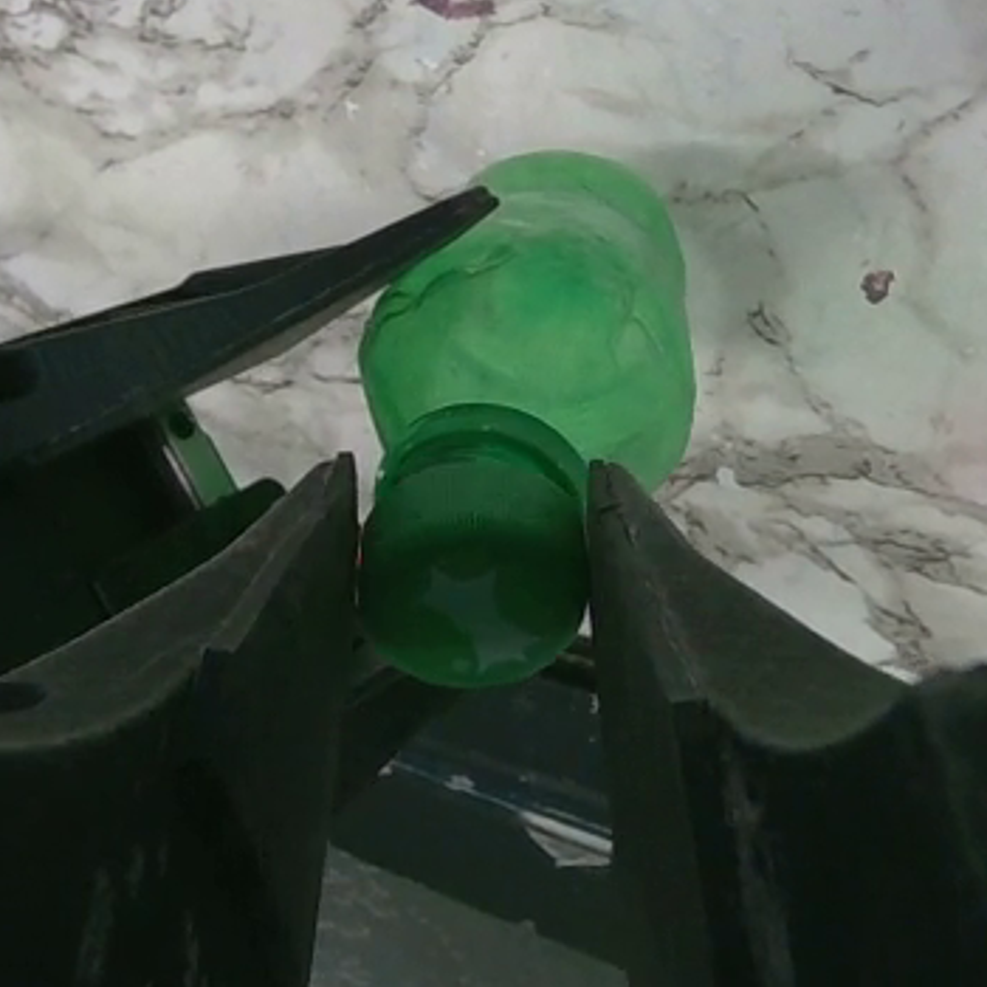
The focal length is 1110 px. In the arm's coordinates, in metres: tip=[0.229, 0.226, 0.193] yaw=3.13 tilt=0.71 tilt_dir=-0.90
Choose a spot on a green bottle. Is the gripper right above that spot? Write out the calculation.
Green bottle: pixel (525, 353)
Spot straight below the gripper: (584, 406)
Offset right in the image ~ -0.011 m
Offset up in the image ~ 0.007 m
Image right, in the arm's axes = (cos(yaw), sin(yaw)) = (cos(3.13), sin(3.13)) = (-1.000, 0.012)
Image up, in the arm's axes = (-sin(yaw), cos(yaw)) = (-0.012, -1.000)
Move = offset right * image right + offset up * image up = -0.011 * (-1.000, 0.012) + 0.007 * (-0.012, -1.000) = (0.011, -0.007) m
Target = tip + move = (0.229, 0.226) + (0.011, -0.007) = (0.240, 0.219) m
Distance to move = sqrt(0.011**2 + (-0.007)**2) = 0.013 m
Lined up (within 0.02 m)? 0.013 < 0.02, so yes
